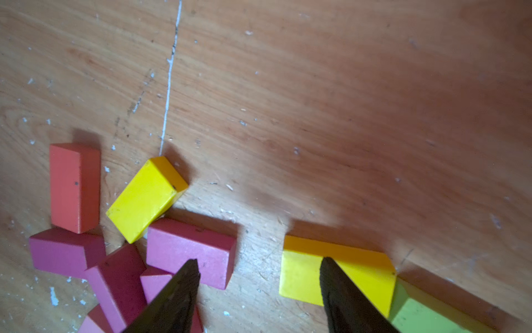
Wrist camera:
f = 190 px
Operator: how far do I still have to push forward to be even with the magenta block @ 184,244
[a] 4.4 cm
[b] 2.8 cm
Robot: [b] 2.8 cm
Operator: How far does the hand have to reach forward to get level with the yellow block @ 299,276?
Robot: 0.9 cm
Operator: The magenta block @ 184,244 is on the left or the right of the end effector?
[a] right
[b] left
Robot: [b] left
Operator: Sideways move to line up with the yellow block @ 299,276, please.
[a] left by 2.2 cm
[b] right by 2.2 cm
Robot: [b] right by 2.2 cm
